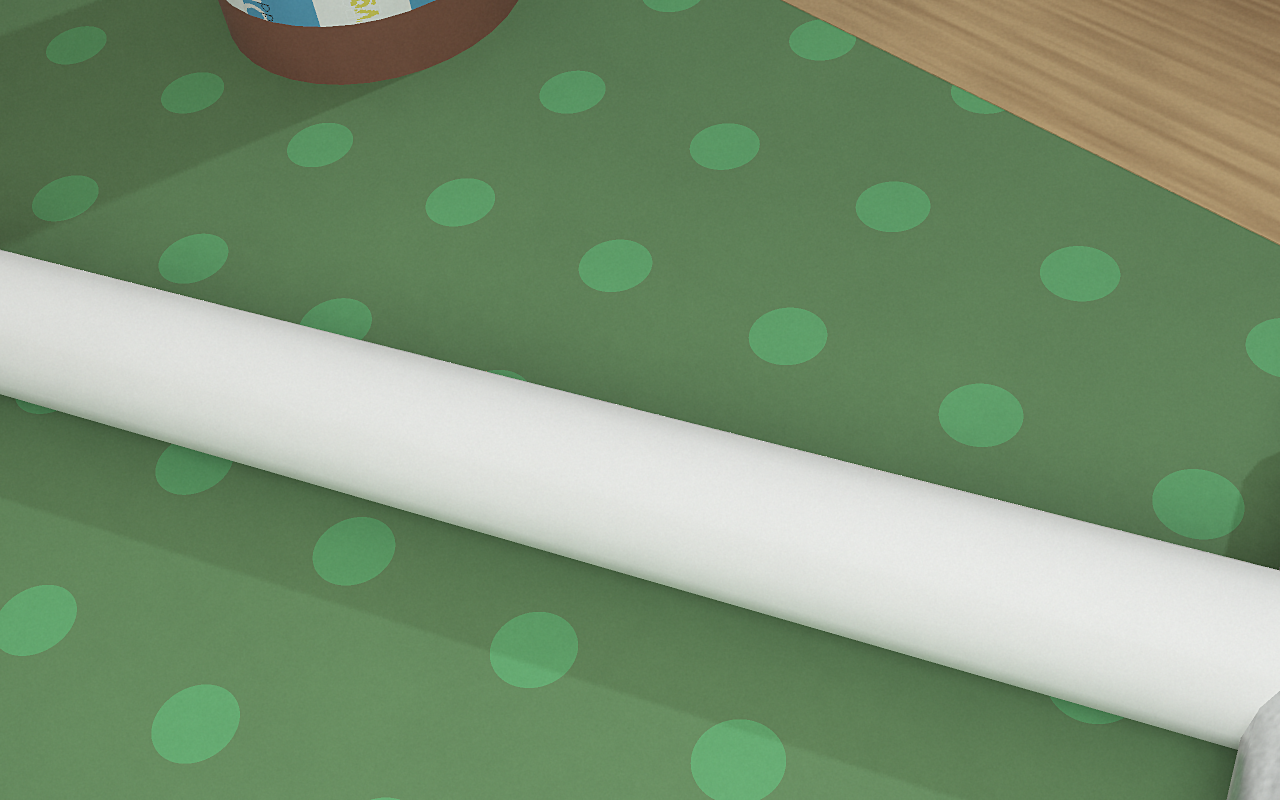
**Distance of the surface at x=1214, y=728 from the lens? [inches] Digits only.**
8.8

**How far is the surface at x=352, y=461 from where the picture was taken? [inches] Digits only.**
10.4

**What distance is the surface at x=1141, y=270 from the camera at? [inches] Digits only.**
11.7

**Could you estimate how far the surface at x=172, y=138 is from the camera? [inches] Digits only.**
13.9

